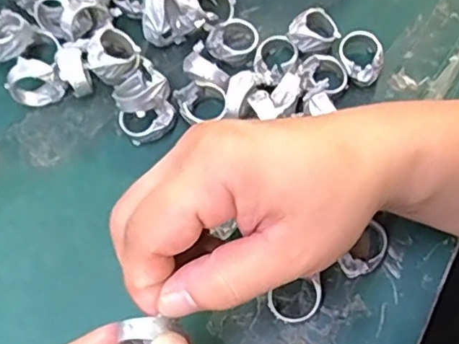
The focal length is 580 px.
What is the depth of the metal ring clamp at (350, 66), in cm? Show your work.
Opposite edges: (360, 29), (360, 87)
True span ≈ 3.1 cm
Apparent span = 87 - 29 = 58 px
Depth = focal length · true span / apparent span = 580 · 3.1 / 58 = 31.0 cm
